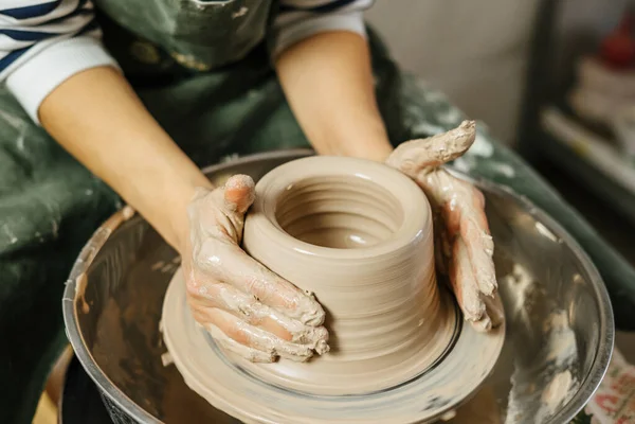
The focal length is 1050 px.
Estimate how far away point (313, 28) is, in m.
1.107
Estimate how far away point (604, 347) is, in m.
0.824
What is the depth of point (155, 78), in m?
1.101
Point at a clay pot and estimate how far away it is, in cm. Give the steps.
Position in the image: (352, 270)
Endpoints: (312, 158), (393, 385)
Size in the image = sqrt((393 - 312)**2 + (385 - 158)**2) = 241 px
Real size ~ 19.0 cm
Distance from the camera = focal length * real size / size in the image = 1050 * 19.0 / 241 = 82.8 cm
